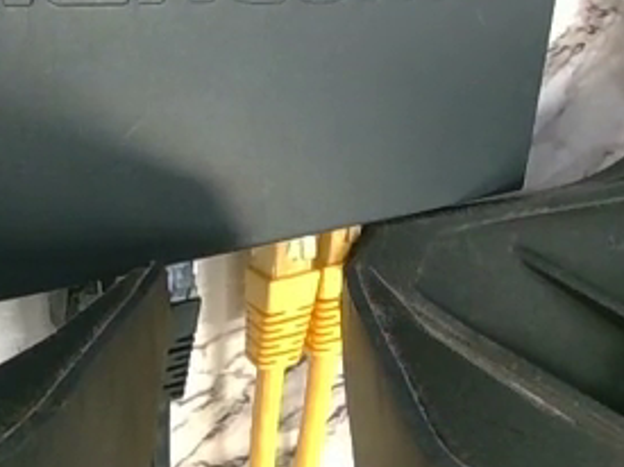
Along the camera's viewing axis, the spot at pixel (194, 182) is 15 cm out.
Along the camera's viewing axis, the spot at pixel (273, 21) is 15 cm out.
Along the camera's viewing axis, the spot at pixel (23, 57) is 12 cm out.
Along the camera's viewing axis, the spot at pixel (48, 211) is 13 cm out.
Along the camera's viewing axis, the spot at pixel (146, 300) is 12 cm out.
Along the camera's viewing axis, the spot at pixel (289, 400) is 22 cm out.
